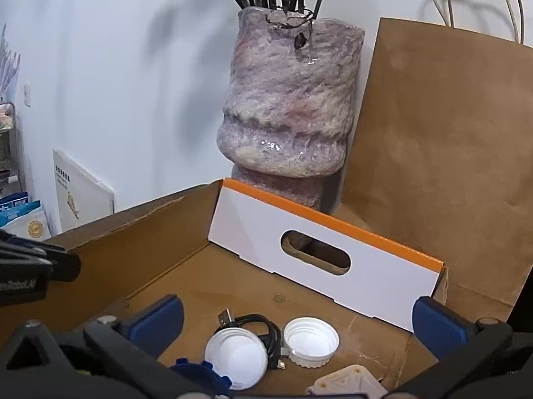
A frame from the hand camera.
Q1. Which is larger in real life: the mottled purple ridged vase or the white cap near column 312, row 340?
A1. the mottled purple ridged vase

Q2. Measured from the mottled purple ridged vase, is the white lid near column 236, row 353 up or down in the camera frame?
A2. down

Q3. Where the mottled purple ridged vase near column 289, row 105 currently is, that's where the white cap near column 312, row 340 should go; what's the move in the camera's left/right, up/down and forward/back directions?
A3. left by 0.019 meters, up by 0.189 meters, forward by 0.041 meters

